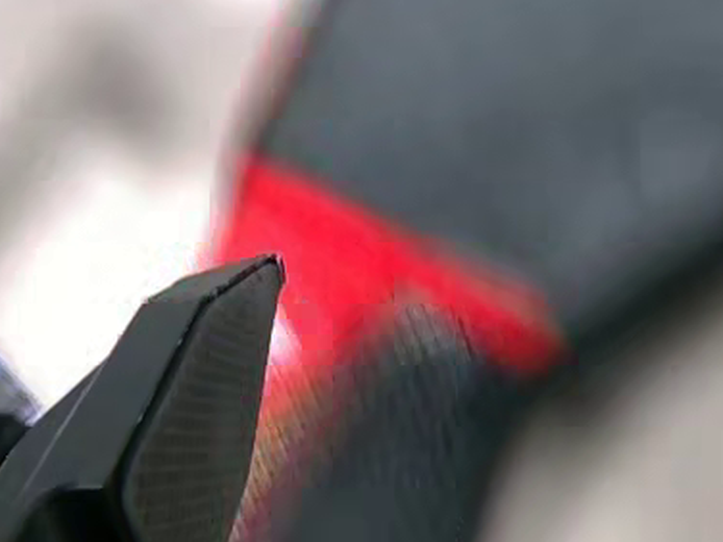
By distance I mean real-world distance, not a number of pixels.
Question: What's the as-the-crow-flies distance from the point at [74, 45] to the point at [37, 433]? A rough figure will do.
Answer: Approximately 36 cm.

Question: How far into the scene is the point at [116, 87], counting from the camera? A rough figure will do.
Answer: The point at [116, 87] sits about 35 cm away.

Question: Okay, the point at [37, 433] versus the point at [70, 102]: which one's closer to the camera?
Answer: I'd say the point at [37, 433].

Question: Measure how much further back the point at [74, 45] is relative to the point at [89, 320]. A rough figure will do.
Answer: My estimate is 9 cm.

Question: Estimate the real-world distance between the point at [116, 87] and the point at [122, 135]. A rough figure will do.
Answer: approx 3 cm

